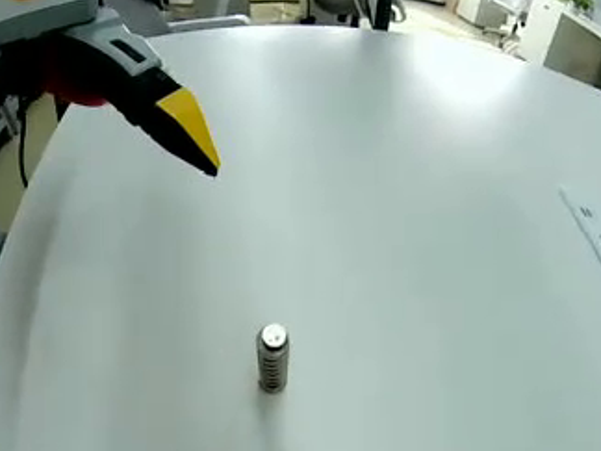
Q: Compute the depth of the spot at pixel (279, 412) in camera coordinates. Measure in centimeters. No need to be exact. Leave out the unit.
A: 21
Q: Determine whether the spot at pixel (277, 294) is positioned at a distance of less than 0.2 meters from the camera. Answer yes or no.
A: No.
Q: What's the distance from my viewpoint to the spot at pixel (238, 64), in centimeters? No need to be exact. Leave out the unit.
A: 52
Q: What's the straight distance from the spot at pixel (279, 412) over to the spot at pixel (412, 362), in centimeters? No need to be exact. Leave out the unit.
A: 9
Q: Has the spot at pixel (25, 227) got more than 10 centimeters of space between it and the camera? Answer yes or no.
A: Yes.
